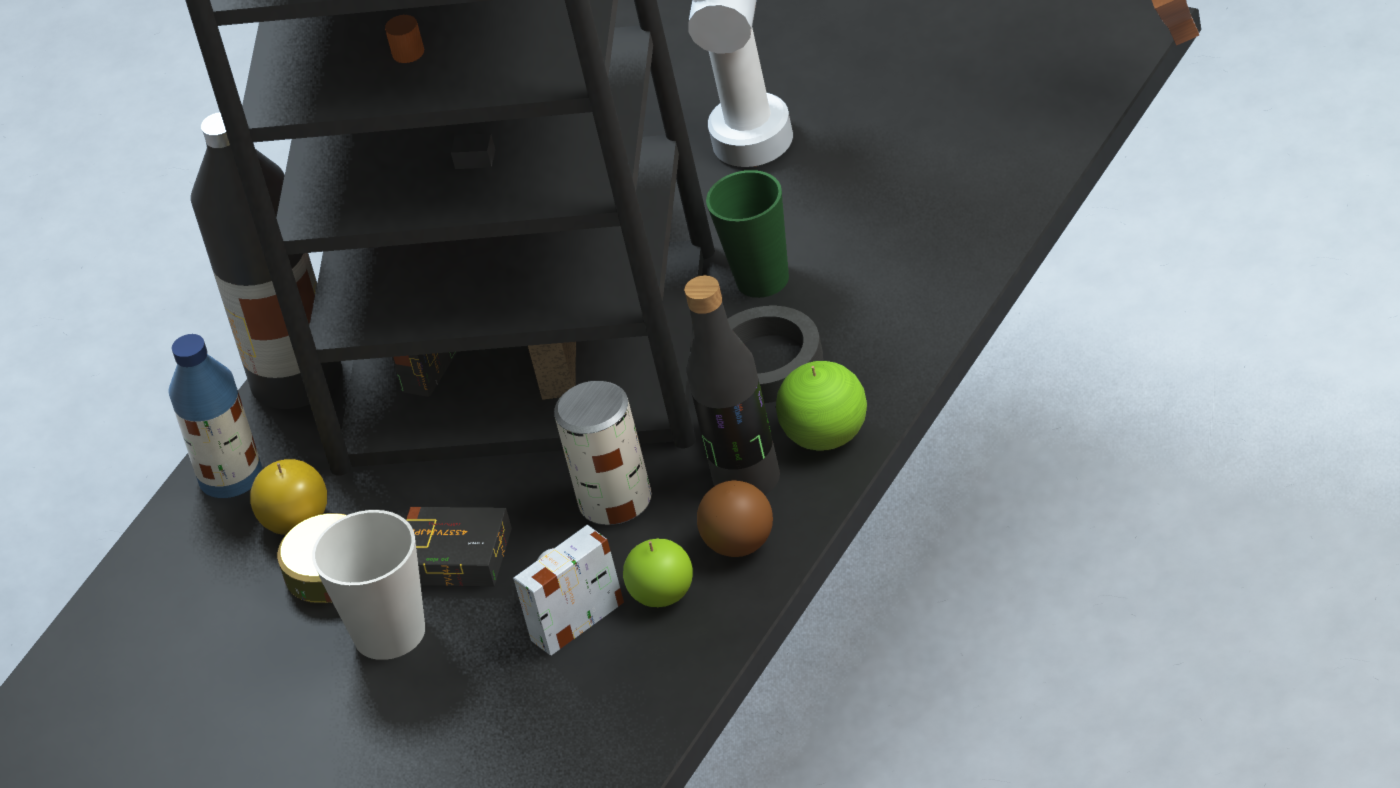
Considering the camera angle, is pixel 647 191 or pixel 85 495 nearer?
pixel 647 191

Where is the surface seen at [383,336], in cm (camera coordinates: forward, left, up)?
(478.5, 28.2, 5.1)

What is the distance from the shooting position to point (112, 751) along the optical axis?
4673 millimetres

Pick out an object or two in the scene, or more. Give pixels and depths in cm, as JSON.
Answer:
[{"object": "box", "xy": [459, 544], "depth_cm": 474.6}]

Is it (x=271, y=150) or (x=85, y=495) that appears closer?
(x=85, y=495)

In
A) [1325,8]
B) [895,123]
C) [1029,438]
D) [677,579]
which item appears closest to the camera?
[677,579]

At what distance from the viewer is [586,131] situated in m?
4.736

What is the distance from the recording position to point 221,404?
4.815 m

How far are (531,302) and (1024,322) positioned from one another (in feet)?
4.032

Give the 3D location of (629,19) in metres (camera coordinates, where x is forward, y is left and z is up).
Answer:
(5.291, 0.069, 0.369)

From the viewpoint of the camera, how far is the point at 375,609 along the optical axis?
15.228ft

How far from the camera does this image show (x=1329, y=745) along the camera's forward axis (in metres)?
5.368

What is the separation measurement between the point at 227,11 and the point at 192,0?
0.034m

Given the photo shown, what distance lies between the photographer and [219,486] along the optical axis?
15.997 feet

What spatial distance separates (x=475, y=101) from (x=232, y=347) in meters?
1.570

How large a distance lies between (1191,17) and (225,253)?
907 mm

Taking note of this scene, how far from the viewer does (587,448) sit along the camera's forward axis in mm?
4701

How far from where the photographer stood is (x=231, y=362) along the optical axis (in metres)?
6.087
